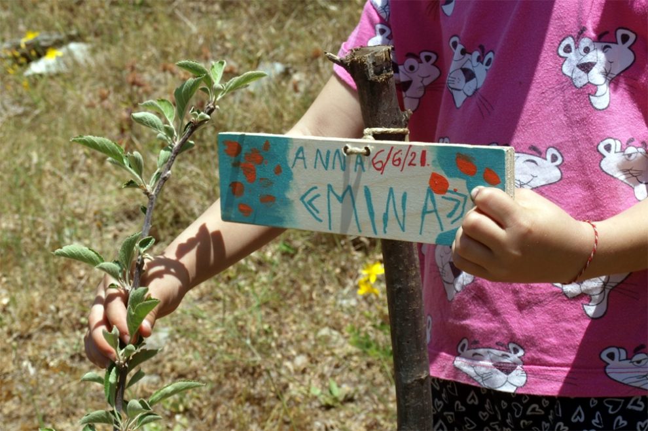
When the surface at column 468, row 234 and the surface at column 498, row 354 are compared by distance to the camera, the closer is the surface at column 468, row 234.
In this image, the depth of the red string bracelet is roughly 0.86 m.
The surface at column 234, row 191 sits 0.91 m from the camera.
The surface at column 545, row 13 has a depth from the camera of 0.99 m.
